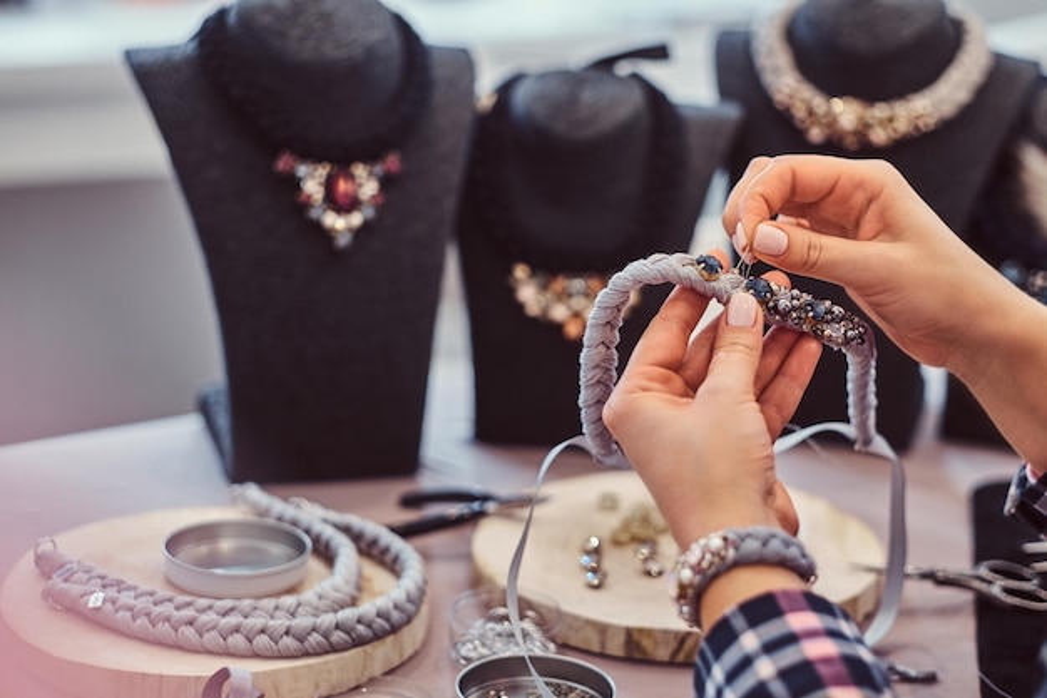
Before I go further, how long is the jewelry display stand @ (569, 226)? Somewhere around 0.29 m.
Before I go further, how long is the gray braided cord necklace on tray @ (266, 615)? Somewhere around 0.21 m.
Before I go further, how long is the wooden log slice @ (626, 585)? Somewhere around 0.25 m.
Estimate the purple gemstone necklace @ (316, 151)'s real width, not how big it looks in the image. That'd be about 0.16 m.
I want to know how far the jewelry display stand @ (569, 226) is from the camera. Roughly 1.53 m.
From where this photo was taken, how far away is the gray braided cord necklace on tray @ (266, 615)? The depth is 1.19 m.
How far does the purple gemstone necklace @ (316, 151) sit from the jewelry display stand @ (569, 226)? 0.21 m or so.
